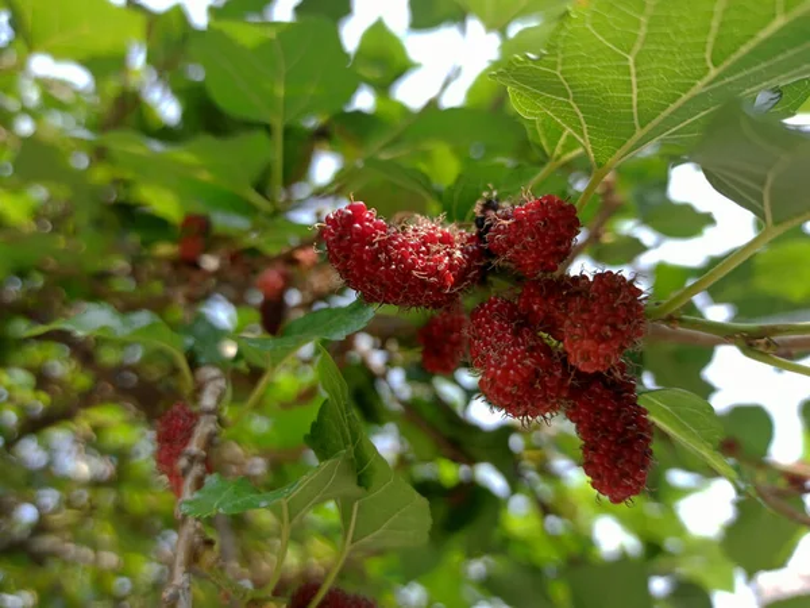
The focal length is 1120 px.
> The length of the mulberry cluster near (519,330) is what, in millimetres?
56
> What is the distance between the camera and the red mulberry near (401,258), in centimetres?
16.8
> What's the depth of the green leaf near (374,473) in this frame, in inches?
7.2
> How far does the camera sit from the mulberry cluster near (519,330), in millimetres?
166
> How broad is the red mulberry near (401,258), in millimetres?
12
